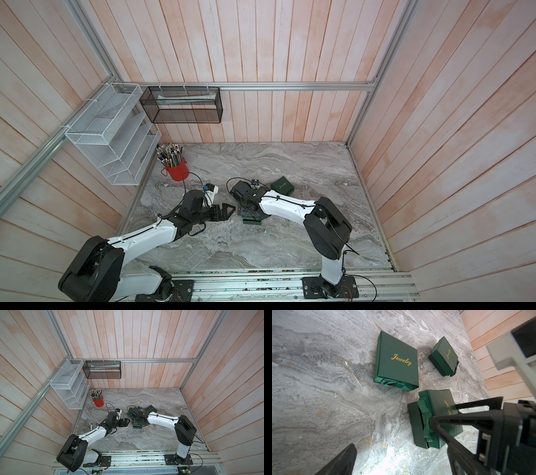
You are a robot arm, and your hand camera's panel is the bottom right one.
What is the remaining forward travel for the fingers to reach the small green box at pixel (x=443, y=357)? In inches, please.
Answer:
8.2 in.
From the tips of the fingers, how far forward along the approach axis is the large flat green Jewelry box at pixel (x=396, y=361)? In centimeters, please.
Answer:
10.9 cm in the pointing direction.
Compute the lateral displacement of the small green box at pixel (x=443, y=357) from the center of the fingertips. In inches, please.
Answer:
Estimate: 4.6 in right.
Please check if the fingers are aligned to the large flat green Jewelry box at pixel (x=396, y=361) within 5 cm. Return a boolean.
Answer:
false
